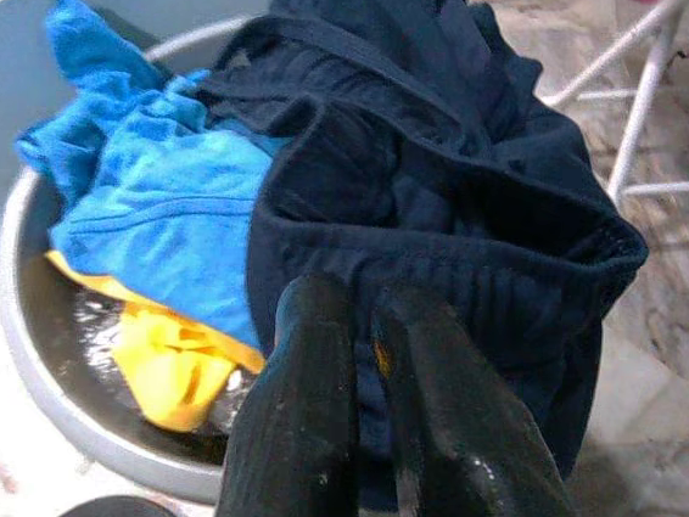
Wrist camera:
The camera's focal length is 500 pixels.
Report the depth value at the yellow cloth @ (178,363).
Along the camera's viewing axis, the yellow cloth @ (178,363) is 8.9 inches out.

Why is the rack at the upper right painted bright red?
The rack at the upper right isn't red; it's white.

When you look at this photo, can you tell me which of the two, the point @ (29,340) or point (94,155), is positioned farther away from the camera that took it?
Of the point @ (29,340) and point (94,155), the camera is farther from point (94,155).

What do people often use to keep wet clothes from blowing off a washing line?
Clothes pegs

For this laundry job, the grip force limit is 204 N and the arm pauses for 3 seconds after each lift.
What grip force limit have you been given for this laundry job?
The grip force limit is 204 N.

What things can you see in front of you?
I can see a metal basin holding blue, yellow and dark navy clothes, a white rack, and my black gripper fingers.

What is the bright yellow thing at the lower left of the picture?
A piece of cloth

